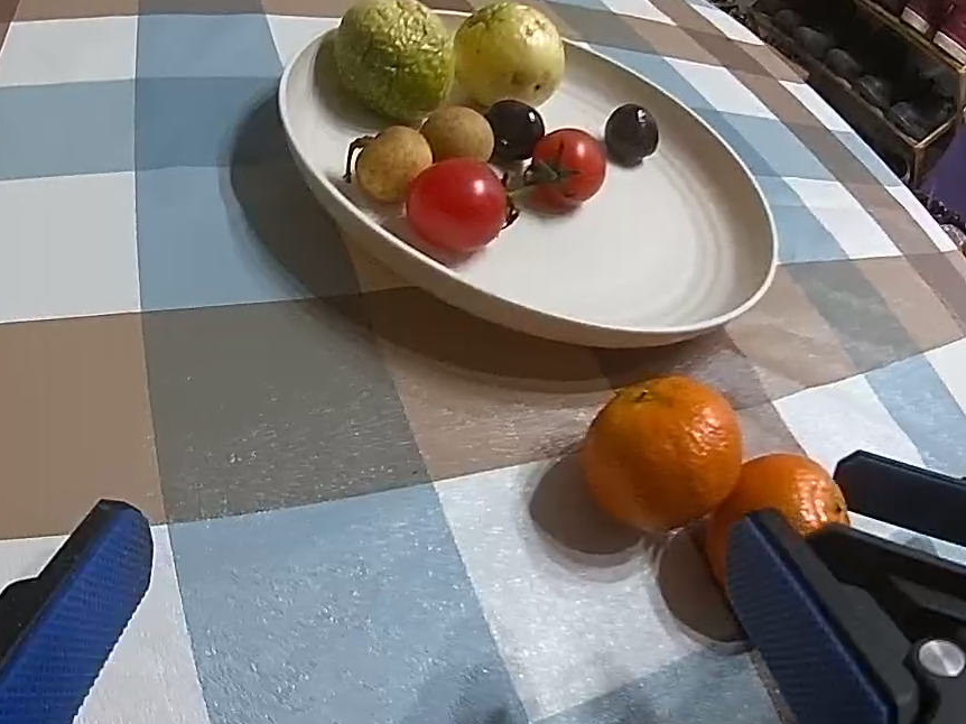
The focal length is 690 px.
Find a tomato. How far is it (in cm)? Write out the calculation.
Location: (457, 204)
Edges: (409, 225), (504, 187)
Apparent span = sqrt((504 - 409)**2 + (225 - 187)**2) = 102 px
Physical span ~ 3.7 cm
Distance from the camera = focal length * physical span / apparent span = 690 * 3.7 / 102 = 25.0 cm
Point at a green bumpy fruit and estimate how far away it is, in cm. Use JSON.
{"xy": [396, 53], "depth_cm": 27.7}
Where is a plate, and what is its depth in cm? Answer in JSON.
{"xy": [669, 256], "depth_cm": 29.7}
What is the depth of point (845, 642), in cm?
7.1
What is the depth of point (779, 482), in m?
0.178
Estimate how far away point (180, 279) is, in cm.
22.1
